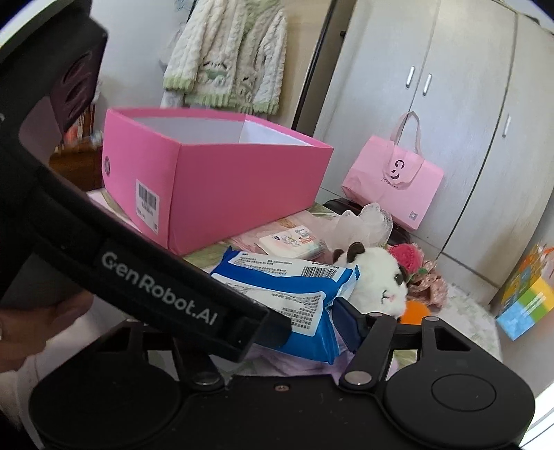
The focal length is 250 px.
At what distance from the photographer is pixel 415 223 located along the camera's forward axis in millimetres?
798

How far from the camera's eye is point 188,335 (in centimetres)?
6.4

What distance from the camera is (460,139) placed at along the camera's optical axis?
0.749 meters

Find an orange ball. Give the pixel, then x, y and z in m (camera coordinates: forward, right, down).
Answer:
[415,312], at (0.209, 0.124, 0.061)

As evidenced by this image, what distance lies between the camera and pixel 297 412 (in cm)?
4.6

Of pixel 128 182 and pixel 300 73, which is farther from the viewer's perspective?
pixel 300 73

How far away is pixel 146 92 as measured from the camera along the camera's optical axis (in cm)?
120.5

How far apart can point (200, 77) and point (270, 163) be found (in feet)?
2.873

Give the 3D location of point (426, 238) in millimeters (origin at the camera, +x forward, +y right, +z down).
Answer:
(949, 599, -32)

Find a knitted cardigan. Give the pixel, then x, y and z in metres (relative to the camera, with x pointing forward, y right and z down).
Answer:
[224,59], at (0.838, -0.230, -0.766)

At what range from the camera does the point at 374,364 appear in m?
0.062

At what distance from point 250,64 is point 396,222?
3.030 ft

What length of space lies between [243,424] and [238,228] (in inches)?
10.47

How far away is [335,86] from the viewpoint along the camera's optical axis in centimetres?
93.0

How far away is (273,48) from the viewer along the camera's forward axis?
3.087 feet

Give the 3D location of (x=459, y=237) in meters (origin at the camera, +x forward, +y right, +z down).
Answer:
(0.868, 0.727, -0.035)

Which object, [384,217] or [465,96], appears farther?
[465,96]

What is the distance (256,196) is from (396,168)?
74.1cm
